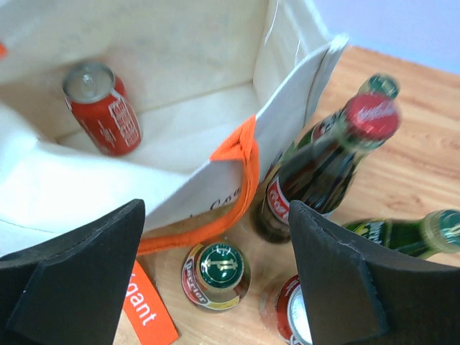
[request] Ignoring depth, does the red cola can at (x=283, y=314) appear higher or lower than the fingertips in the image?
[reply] lower
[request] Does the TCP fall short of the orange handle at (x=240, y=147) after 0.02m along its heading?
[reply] yes
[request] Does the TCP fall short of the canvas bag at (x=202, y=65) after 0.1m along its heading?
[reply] yes
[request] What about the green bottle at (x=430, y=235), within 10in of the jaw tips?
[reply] yes
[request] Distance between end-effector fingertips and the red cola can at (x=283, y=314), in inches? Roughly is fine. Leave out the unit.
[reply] 5
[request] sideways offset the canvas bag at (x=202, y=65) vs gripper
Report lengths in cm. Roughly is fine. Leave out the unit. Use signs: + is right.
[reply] -3
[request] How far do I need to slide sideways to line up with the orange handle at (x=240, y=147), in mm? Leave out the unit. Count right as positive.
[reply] +14
